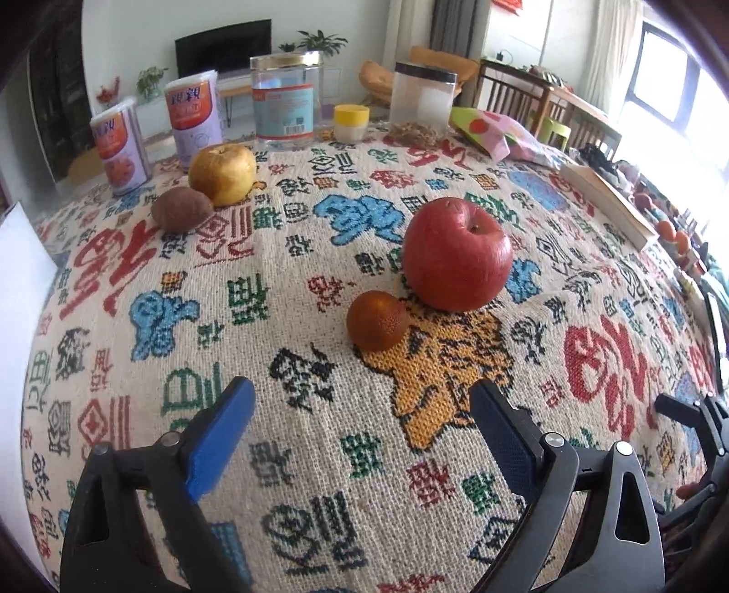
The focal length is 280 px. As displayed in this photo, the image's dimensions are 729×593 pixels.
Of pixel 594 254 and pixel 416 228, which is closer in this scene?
pixel 416 228

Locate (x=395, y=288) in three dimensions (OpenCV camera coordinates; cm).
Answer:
(2.2, -0.9, 17.5)

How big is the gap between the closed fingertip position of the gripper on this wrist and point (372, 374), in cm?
1.1

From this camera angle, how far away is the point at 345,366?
0.142 metres

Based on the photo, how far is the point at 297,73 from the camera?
8.99 inches

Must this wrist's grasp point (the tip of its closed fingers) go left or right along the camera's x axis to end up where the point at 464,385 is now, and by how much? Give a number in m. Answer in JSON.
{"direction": "right", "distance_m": 0.055}

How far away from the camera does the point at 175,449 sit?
0.193 feet

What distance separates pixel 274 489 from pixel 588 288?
0.256 metres

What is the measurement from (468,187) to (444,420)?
0.243 m

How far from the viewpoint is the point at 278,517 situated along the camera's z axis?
9.3cm

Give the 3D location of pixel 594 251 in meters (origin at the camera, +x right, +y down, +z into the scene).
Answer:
(0.264, -0.057, 0.232)

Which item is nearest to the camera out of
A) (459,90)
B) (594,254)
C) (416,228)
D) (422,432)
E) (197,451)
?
(197,451)

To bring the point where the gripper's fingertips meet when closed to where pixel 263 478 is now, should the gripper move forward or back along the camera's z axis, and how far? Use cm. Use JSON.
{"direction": "back", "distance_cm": 2.7}

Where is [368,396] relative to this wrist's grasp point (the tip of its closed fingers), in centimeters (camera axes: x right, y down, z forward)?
(0.4, 1.1, 0.2)

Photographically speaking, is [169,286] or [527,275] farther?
[527,275]

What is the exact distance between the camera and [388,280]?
17.9 centimetres

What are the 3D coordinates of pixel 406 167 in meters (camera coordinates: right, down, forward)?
(0.051, -0.150, 0.286)

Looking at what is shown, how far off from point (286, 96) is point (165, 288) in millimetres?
237

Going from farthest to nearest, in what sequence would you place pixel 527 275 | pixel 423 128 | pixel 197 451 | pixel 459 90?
pixel 459 90, pixel 423 128, pixel 527 275, pixel 197 451

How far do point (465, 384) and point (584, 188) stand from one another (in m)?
0.428

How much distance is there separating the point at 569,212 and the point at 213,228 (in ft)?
1.305

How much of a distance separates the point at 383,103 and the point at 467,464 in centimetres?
198.2

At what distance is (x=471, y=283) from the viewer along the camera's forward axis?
13.4 centimetres

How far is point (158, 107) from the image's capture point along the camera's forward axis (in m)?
1.492

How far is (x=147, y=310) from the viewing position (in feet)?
0.491

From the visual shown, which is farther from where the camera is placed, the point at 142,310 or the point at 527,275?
the point at 527,275

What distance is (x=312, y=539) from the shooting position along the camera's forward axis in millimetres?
88
